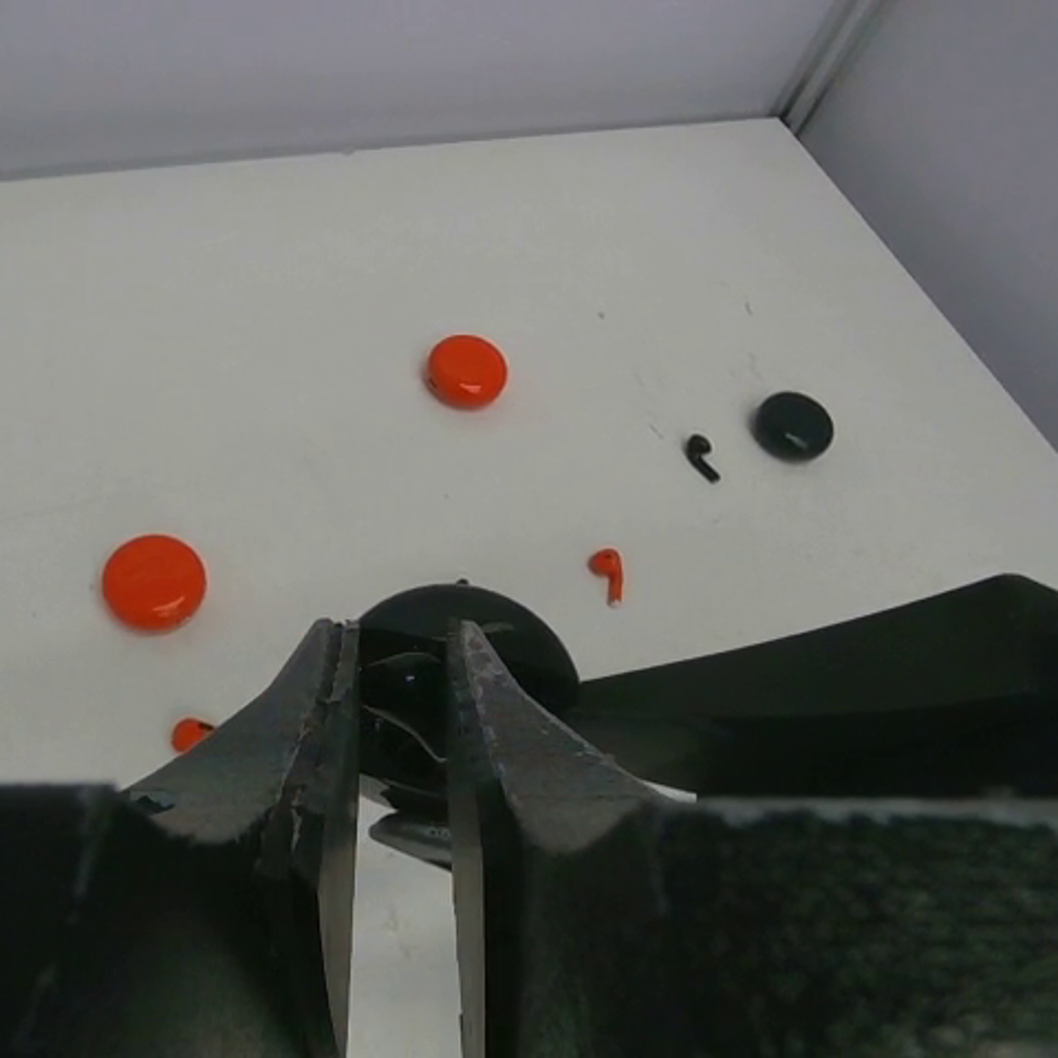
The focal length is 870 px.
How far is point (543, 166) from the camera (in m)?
0.658
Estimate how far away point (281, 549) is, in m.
0.454
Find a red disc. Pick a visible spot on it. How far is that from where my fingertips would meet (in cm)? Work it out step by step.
Where the fingertips would meet: pixel (404, 642), depth ≈ 14.9 cm
Red disc: pixel (155, 574), depth ≈ 41.6 cm
Forward = object depth − fingertip depth = 41.6 − 14.9 = 26.7 cm
Right of the fingertips ≈ -12.0 cm
Down from the fingertips ≈ 0.0 cm
Straight-line distance = √(forward² + right² + down²) = √(26.7² + (-12.0)² + 0.0²) = 29.3 cm
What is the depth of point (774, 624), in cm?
48.2
